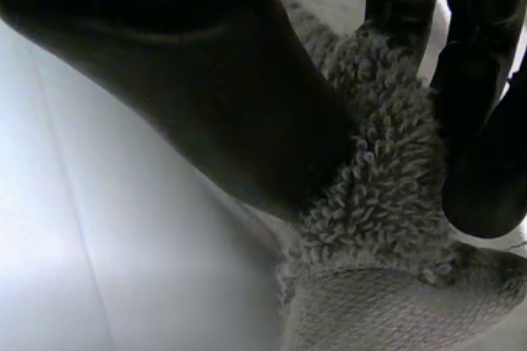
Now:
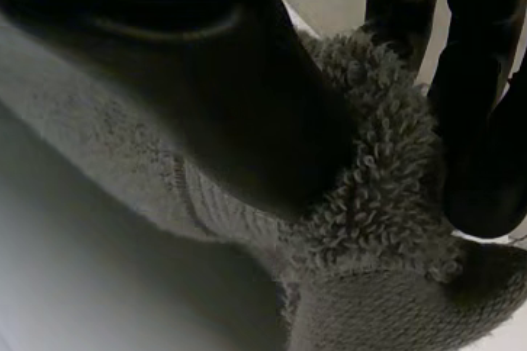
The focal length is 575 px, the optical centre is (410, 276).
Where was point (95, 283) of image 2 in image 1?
[197, 191]
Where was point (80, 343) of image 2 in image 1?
[160, 255]
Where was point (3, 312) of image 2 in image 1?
[90, 194]
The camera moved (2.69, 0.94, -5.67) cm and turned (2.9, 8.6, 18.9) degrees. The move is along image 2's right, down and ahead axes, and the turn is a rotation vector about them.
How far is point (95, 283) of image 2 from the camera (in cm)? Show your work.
Same point in image 1: (197, 191)
Lens distortion: small
With the camera's turn undone = (197, 191) rotated by (-2.9, -8.6, -18.9) degrees = (82, 308)
Parallax in y = 308 - 283 = 25 px
Pixels from centre = 308 - 276 = 32 px
Depth = (focal length * move down - pixels from centre * move ahead) / parallax = (575 * 0.94 - 32 * (-5.67)) / 25 = (540.5 - (-181.44)) / 25 = 721.94 / 25 = 28.9 cm
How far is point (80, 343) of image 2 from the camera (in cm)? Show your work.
Same point in image 1: (160, 255)
Lens distortion: small
With the camera's turn undone = (160, 255) rotated by (-2.9, -8.6, -18.9) degrees = (62, 387)
Parallax in y = 387 - 343 = 44 px
Pixels from centre = 387 - 276 = 111 px
Depth = (focal length * move down - pixels from centre * move ahead) / parallax = (575 * 0.94 - 111 * (-5.67)) / 44 = (540.5 - (-629.37)) / 44 = 1169.87 / 44 = 26.6 cm
